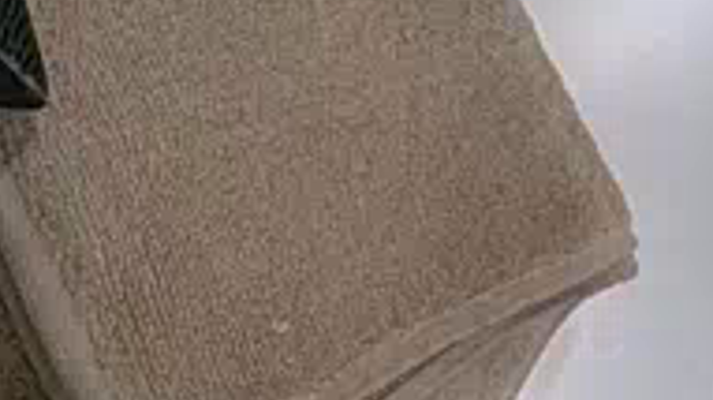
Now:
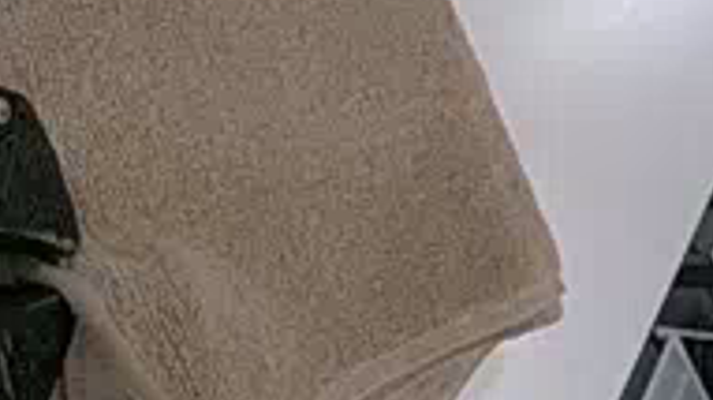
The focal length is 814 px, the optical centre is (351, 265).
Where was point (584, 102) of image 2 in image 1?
[655, 73]
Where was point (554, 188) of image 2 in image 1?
[636, 161]
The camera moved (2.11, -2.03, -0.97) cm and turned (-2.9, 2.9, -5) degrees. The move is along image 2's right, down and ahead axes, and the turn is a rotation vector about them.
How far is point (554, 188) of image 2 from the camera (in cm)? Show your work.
Same point in image 1: (636, 161)
Lens distortion: small
With the camera's turn undone = (636, 161) rotated by (2.9, -2.9, 5) degrees = (602, 144)
Disparity in x = 602 - 554 = 48 px
Pixels from centre = 602 - 351 = 251 px
Depth = (focal length × move right - pixels from centre × move ahead) / disparity = (814 × 2.11 - 251 × (-0.97)) / 48 = (1717.54 - (-243.47)) / 48 = 1961.01 / 48 = 40.9 cm
